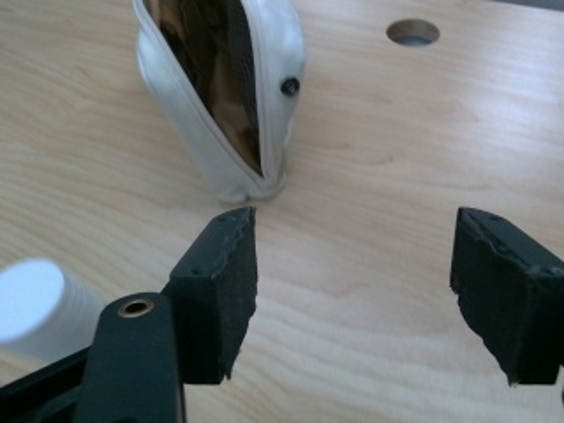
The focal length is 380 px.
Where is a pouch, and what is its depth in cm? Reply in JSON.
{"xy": [230, 83], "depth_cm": 20.7}
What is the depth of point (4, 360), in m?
0.20
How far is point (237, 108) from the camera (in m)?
0.21
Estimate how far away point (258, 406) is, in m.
0.18
